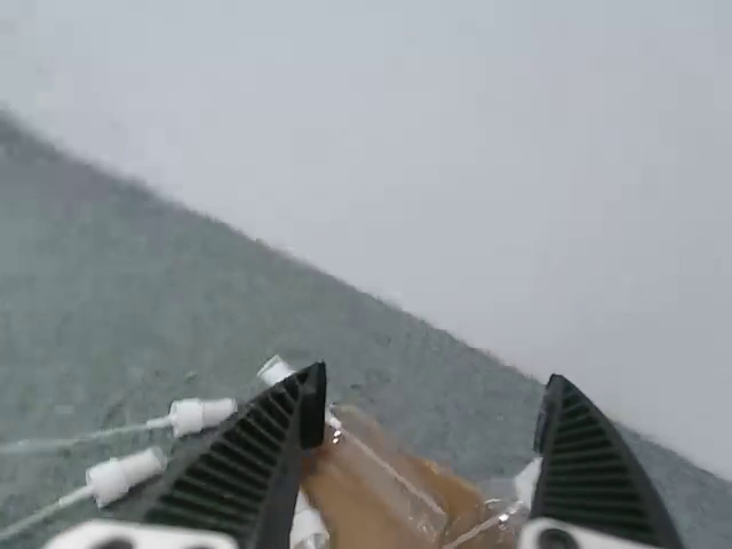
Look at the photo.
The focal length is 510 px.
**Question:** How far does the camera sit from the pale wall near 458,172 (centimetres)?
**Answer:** From the viewpoint of this photo, the pale wall near 458,172 is 41.6 cm away.

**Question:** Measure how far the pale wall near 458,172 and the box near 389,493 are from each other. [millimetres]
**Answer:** The direct distance between the pale wall near 458,172 and the box near 389,493 works out to 247 mm.

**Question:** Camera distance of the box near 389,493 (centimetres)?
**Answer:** The camera is separated from the box near 389,493 by 35.4 cm.

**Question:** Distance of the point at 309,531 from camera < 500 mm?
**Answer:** Yes

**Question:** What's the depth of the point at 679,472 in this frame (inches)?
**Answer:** Looking through the camera, the point at 679,472 is about 17.1 in away.

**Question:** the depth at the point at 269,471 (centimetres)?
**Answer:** The point at 269,471 appears at a camera distance of 9.3 cm.

